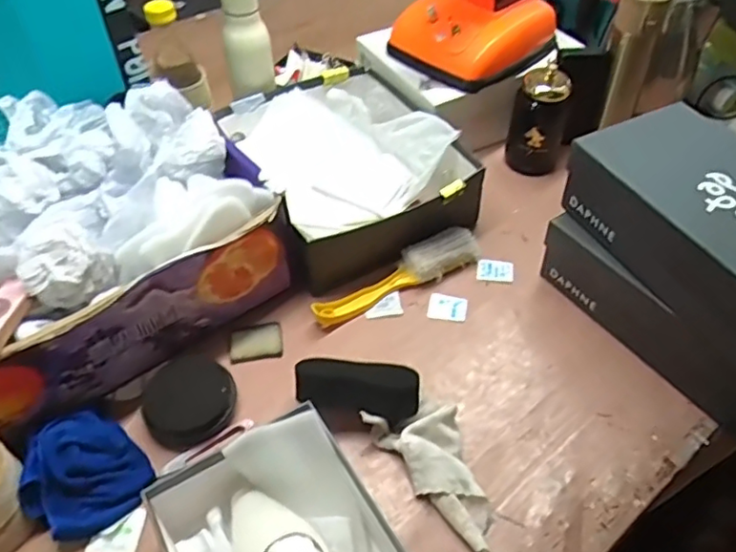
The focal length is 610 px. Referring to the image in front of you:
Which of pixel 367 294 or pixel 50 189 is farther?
pixel 367 294

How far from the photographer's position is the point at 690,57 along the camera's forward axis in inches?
34.91

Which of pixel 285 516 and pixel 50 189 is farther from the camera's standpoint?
pixel 50 189

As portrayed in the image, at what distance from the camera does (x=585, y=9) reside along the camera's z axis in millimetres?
966

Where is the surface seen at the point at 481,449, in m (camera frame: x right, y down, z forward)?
(0.116, 0.176, 0.616)

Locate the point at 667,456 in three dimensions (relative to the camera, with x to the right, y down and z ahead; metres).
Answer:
(0.300, 0.181, 0.598)

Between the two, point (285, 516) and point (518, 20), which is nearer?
point (285, 516)

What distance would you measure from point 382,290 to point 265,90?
1.228 ft

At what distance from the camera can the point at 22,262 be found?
1.950 ft

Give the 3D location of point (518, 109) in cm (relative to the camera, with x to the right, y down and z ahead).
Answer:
(21.2, -23.4, 85.0)

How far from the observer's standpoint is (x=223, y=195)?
62.7 cm

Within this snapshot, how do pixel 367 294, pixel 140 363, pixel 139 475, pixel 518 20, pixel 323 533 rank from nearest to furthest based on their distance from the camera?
pixel 323 533, pixel 139 475, pixel 140 363, pixel 367 294, pixel 518 20

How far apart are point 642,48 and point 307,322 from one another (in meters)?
0.574

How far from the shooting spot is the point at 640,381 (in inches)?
26.59

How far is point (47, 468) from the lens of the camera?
1.877ft

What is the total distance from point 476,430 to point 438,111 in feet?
1.486

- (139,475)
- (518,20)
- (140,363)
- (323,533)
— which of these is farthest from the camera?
(518,20)

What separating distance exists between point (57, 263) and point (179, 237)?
4.52 inches

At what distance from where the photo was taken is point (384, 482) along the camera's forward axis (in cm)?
60.3

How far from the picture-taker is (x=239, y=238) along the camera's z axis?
640 mm

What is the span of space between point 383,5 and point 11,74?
2.840ft

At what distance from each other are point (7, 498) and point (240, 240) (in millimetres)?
306

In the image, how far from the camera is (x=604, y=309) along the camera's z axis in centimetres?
69.0
